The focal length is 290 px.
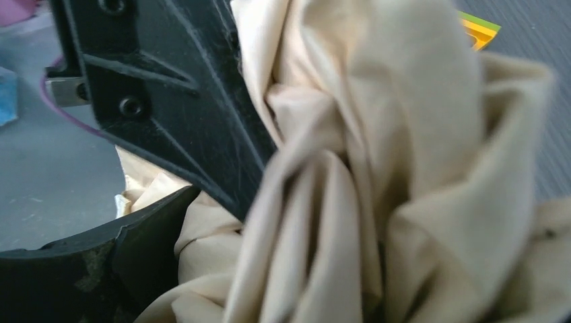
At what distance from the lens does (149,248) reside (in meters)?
0.102

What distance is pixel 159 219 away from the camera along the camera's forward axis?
0.110 meters

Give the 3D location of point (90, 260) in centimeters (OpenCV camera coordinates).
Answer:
(-4.9, 2.4, 7.1)

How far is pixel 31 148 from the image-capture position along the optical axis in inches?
19.32

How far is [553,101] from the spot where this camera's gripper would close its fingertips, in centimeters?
43.8

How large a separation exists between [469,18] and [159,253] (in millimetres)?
494

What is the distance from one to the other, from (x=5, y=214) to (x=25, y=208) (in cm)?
3.4

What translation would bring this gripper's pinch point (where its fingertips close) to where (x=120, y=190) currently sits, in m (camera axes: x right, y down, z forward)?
(-0.248, 0.025, 0.287)

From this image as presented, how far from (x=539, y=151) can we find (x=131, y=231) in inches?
18.15

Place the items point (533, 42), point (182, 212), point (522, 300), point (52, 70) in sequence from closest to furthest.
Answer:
point (522, 300), point (52, 70), point (182, 212), point (533, 42)

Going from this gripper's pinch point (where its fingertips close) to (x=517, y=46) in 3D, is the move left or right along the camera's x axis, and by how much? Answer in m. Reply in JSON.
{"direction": "right", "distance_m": 0.338}

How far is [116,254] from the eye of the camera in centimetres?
8.2

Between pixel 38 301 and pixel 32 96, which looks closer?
pixel 38 301

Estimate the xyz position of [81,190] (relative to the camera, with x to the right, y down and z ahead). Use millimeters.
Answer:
(-320, 44, 447)

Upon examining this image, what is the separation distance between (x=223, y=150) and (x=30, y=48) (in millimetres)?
752

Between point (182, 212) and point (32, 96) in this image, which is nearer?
point (182, 212)

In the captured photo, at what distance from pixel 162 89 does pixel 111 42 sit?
0.022 meters

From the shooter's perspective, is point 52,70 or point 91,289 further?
point 52,70

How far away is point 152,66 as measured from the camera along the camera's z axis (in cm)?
7.6

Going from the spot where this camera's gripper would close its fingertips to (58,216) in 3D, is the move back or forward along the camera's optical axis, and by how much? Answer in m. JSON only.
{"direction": "forward", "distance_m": 0.288}

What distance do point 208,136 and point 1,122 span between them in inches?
25.50

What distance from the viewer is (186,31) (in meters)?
0.062

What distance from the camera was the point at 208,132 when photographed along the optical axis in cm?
7.0

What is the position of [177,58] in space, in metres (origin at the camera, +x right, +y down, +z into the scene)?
(-0.026, -0.024, 0.067)

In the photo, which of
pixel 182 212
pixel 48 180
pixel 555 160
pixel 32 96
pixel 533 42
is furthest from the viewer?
pixel 32 96

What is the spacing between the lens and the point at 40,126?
0.504 meters

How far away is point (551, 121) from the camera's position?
1.231ft
